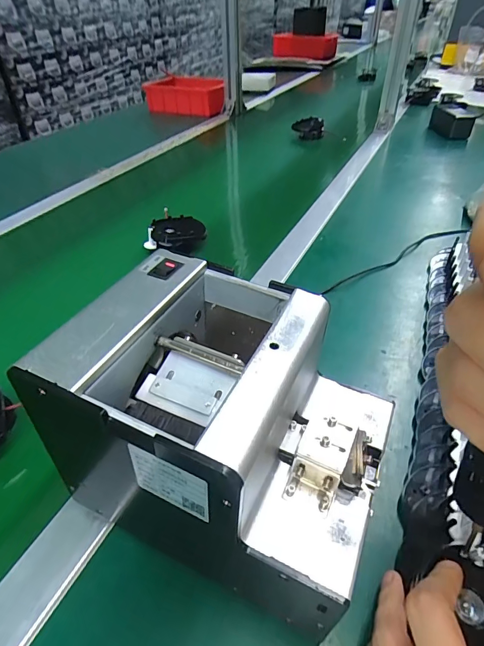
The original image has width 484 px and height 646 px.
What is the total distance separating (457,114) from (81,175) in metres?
1.122

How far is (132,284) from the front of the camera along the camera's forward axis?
0.229 meters

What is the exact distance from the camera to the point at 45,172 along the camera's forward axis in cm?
131.3

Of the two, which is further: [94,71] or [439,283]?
[94,71]

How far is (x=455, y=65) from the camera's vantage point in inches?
67.37

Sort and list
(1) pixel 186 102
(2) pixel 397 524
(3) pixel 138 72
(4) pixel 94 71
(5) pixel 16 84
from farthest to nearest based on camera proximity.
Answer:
(3) pixel 138 72, (4) pixel 94 71, (5) pixel 16 84, (1) pixel 186 102, (2) pixel 397 524

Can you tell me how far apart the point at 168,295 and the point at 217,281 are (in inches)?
1.57

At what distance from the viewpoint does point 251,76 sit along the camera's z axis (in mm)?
1694

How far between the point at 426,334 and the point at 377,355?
0.058 metres

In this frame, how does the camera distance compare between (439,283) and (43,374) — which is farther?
(439,283)

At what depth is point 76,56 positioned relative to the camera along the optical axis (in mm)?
1966

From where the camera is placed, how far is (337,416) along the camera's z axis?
0.247 m

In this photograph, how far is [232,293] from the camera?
252mm

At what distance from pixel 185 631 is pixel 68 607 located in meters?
0.069

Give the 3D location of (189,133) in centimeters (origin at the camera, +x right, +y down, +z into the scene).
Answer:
(-12.3, -44.2, 92.3)

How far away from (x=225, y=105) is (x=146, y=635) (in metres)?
1.158

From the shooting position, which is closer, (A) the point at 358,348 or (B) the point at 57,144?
(A) the point at 358,348

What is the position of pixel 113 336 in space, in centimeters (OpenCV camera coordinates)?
(-6.4, 0.7, 19.8)

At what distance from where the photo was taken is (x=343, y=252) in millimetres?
1128

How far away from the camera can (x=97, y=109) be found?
223.3cm

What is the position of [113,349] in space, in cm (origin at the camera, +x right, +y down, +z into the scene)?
(-6.3, 1.3, 19.2)

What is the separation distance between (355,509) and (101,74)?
2579mm

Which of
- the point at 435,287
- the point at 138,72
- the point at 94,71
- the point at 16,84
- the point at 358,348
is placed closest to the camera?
the point at 358,348
